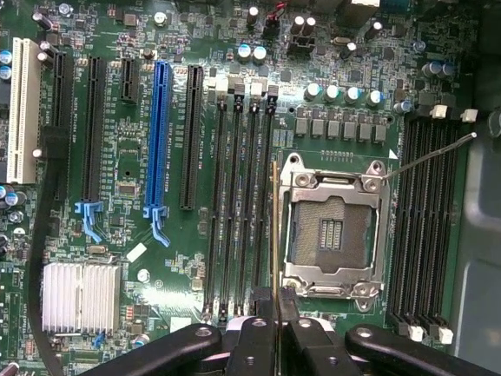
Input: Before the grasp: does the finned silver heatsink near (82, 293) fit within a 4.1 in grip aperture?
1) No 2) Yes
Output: 2)
